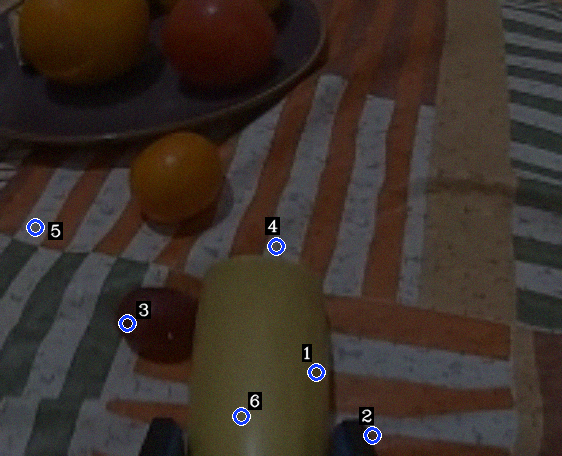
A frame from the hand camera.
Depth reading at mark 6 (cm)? 11.1 cm
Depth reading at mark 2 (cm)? 13.1 cm
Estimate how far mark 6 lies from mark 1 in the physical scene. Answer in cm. 2.3 cm
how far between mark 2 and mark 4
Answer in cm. 7.4 cm
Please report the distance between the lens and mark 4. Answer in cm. 18.0 cm
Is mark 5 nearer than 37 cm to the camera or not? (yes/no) Yes
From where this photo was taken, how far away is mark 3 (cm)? 15.0 cm
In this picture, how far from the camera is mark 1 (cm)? 12.5 cm
